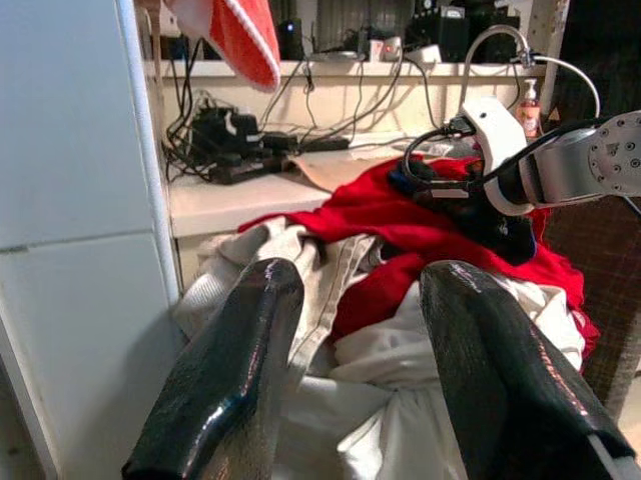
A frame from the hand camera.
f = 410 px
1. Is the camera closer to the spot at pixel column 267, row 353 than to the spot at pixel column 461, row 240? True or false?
True
